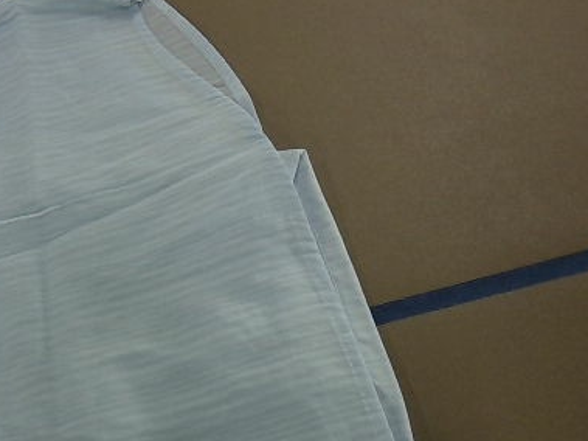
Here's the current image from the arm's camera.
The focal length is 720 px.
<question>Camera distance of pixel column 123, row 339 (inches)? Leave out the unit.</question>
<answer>14.0</answer>
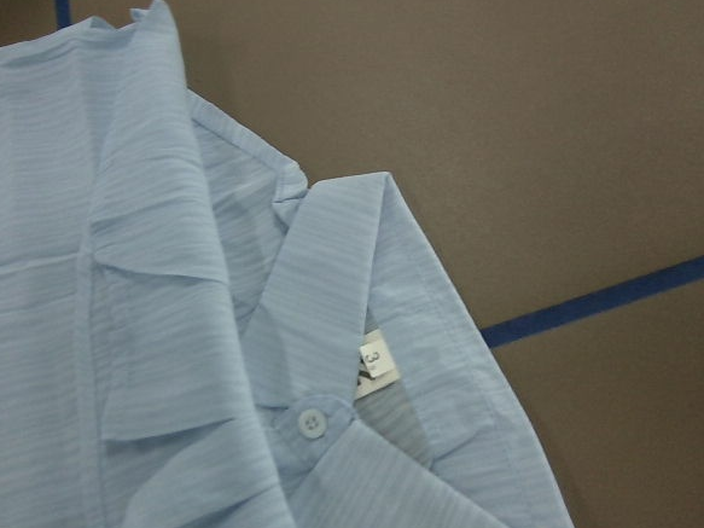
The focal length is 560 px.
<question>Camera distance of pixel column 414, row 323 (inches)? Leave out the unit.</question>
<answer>10.1</answer>
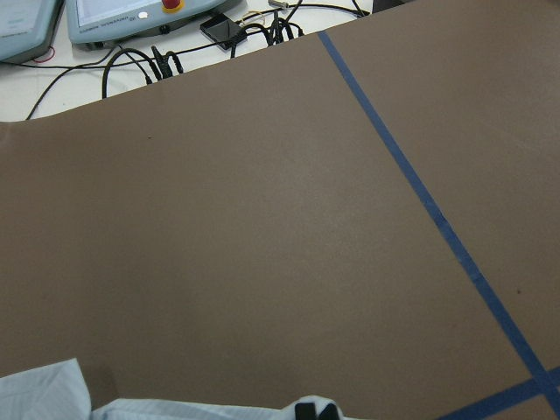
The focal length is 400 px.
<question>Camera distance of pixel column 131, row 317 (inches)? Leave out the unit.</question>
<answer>12.4</answer>
